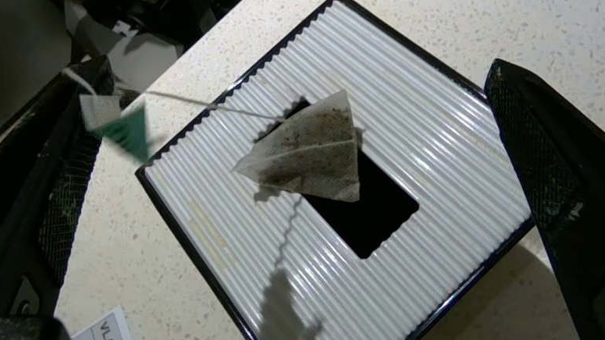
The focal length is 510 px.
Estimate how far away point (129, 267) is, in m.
0.39
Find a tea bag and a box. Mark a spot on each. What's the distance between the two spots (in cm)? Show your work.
Tea bag: pixel (313, 150), depth ≈ 20.4 cm
Box: pixel (438, 139), depth ≈ 19.9 cm
Offset across the image ≈ 4.9 cm
Depth offset = 20.4 − 19.9 = 0.5 cm
Distance = √(offset across the image² + depth offset²) = √(4.9² + 0.5²) = 4.9 cm
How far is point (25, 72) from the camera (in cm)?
171.7
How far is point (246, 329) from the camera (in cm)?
18.8
